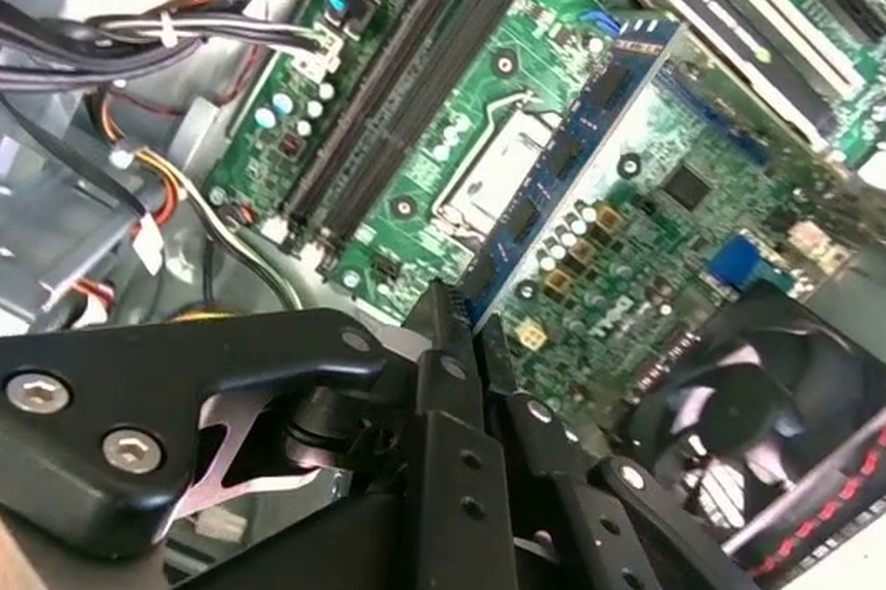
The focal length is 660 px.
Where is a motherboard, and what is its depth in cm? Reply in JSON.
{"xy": [652, 186], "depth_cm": 30.7}
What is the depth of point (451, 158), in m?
0.296
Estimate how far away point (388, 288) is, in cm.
32.5
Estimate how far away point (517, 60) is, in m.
0.277
